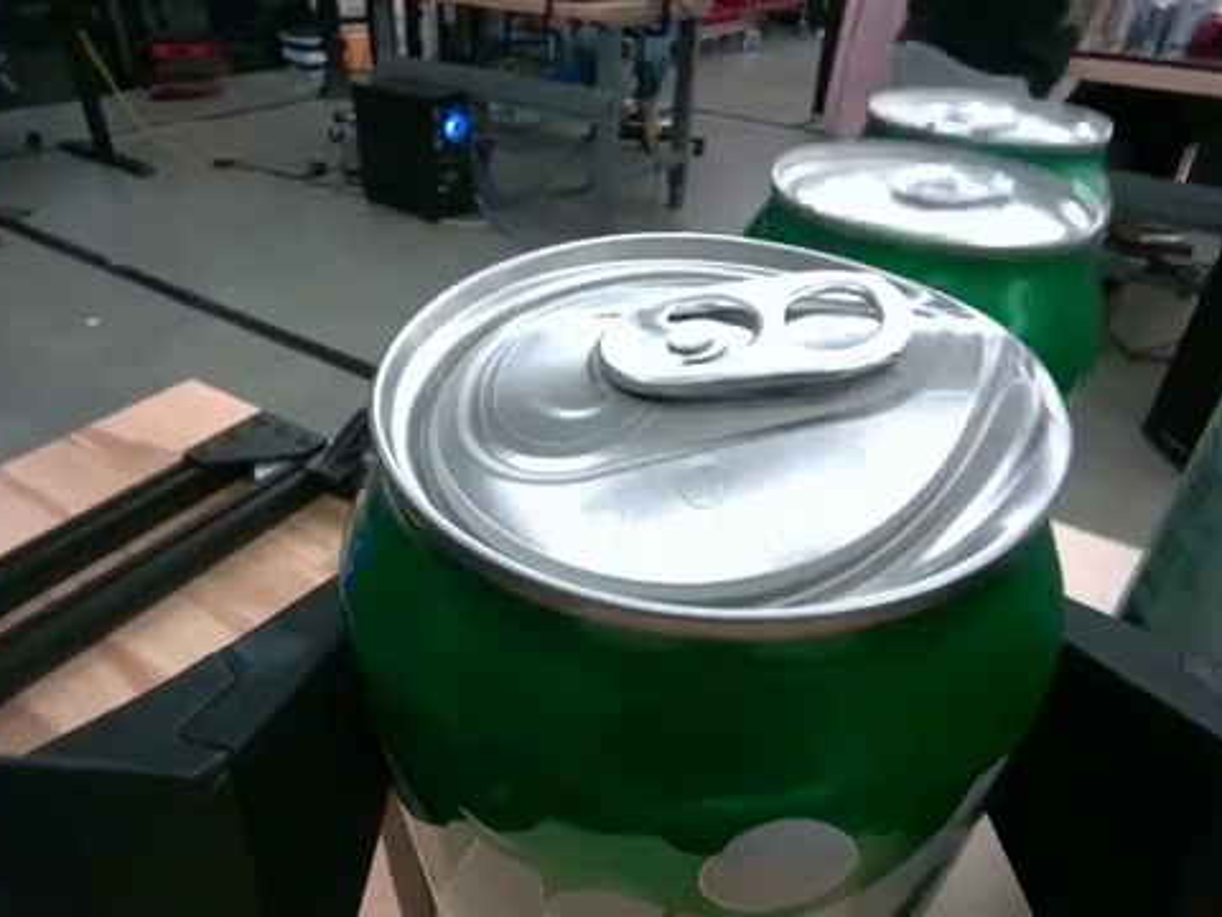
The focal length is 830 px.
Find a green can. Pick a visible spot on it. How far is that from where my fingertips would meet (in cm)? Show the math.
Where the fingertips would meet: pixel (696, 592), depth ≈ 10.9 cm
Green can: pixel (703, 589), depth ≈ 5.6 cm
Forward = object depth - fingertip depth = 5.6 - 10.9 = -5.3 cm
Right of the fingertips ≈ -0.5 cm
Down from the fingertips ≈ -0.9 cm
Distance = √(forward² + right² + down²) = √((-5.3)² + (-0.5)² + (-0.9)²) = 5.4 cm
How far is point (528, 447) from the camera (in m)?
0.067
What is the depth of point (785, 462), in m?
0.065
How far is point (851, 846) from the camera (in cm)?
6.4
